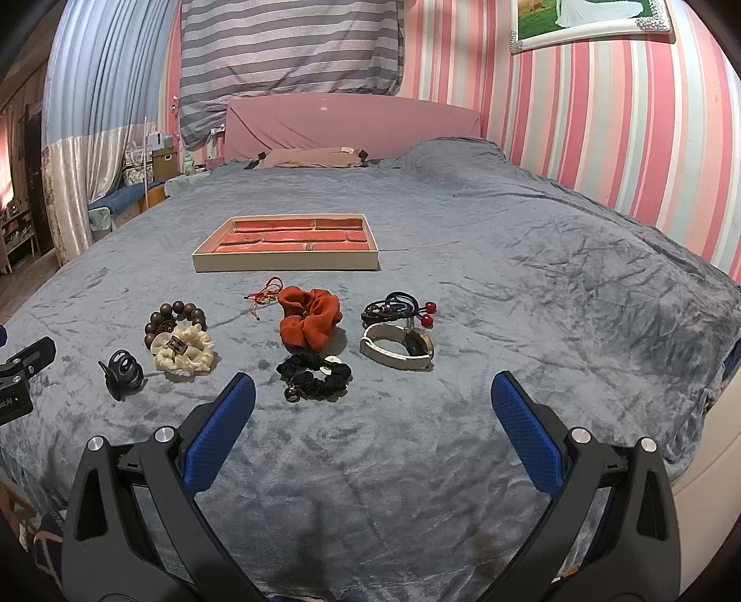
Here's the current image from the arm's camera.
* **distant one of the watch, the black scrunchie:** The watch.
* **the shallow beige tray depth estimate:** 0.44 m.
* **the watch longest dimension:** 0.08 m.
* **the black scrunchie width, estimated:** 0.07 m.
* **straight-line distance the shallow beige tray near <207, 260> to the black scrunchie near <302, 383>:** 0.32 m.
